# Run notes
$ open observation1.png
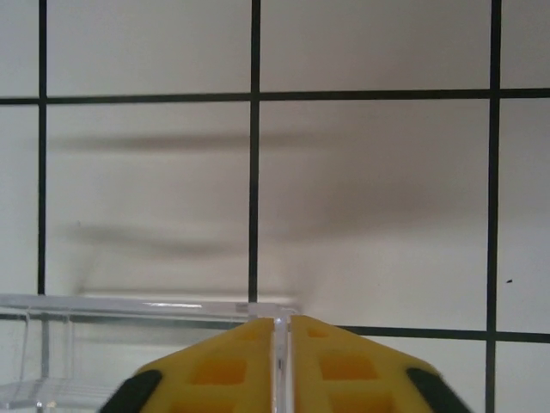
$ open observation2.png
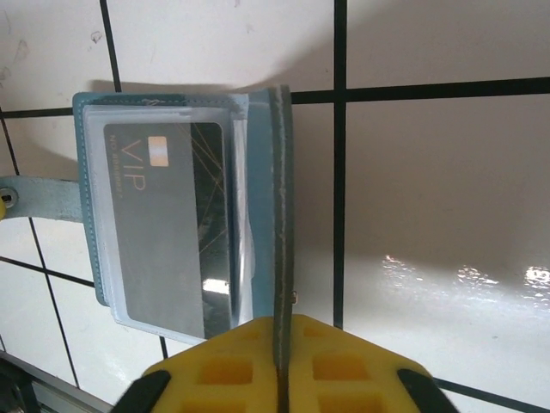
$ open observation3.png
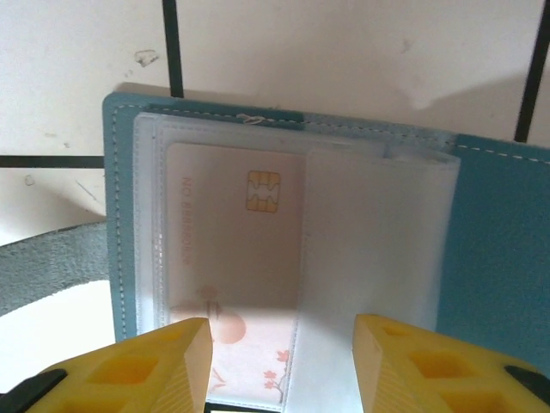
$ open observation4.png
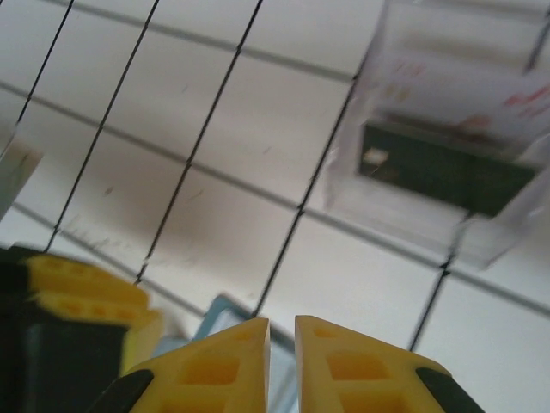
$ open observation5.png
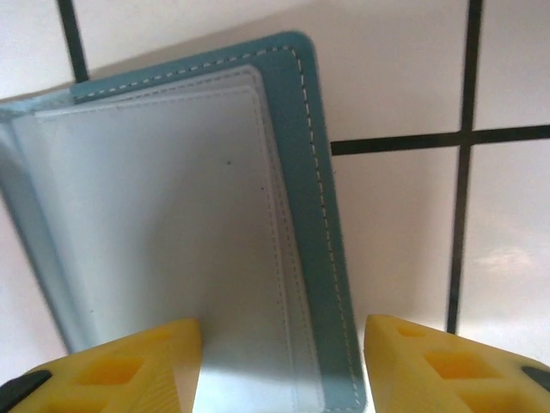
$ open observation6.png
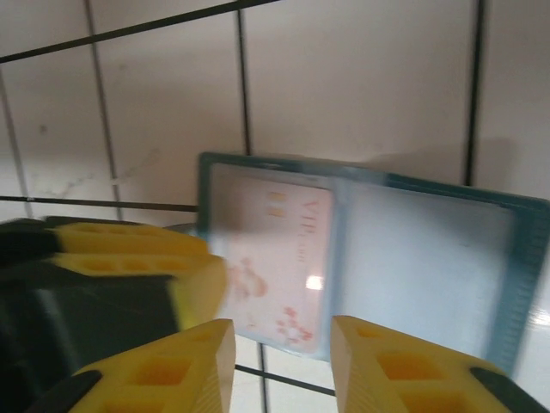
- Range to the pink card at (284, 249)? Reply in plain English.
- I'd say 16.8 cm.
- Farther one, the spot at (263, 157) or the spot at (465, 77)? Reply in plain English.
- That would be the spot at (263, 157).
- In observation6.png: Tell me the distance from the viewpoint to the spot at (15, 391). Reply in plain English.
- Roughly 9.6 cm from the viewpoint.
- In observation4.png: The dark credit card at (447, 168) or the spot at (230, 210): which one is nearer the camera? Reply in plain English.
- The dark credit card at (447, 168), I think.
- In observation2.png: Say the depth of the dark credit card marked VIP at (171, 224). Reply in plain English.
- Maybe 13.1 cm.
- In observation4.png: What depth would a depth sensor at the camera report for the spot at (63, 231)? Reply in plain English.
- That's 29.9 cm.
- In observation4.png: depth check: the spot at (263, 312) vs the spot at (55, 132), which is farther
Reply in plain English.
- Probably the spot at (55, 132).
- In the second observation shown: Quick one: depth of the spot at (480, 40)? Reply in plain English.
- It's 8.8 cm away.
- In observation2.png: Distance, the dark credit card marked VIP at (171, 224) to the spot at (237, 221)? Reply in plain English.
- 2.8 cm or so.
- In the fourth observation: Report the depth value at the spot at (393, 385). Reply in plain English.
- Depth: 5.8 cm.
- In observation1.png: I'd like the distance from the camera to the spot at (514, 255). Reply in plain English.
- Looks like 13.8 cm.
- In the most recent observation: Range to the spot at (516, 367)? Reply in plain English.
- Around 14.1 cm.
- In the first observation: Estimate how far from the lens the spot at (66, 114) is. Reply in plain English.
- Roughly 15.5 cm.
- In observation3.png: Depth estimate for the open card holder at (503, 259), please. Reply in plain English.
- The camera is 10.6 cm from the open card holder at (503, 259).
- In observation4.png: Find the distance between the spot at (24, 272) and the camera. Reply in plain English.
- Approximately 15.1 cm.
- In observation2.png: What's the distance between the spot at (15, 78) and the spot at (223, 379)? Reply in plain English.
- It comes to 19.9 cm.
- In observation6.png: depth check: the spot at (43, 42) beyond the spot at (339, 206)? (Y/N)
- Y
